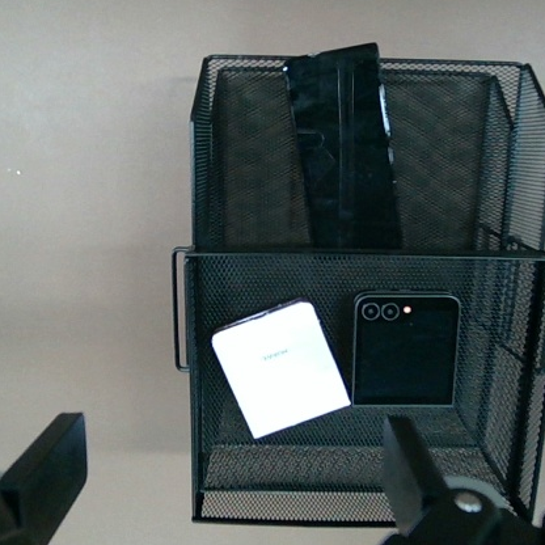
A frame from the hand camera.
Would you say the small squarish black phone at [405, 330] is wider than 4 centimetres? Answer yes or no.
Yes.
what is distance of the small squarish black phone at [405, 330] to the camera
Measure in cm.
Looks like 34.5 centimetres.
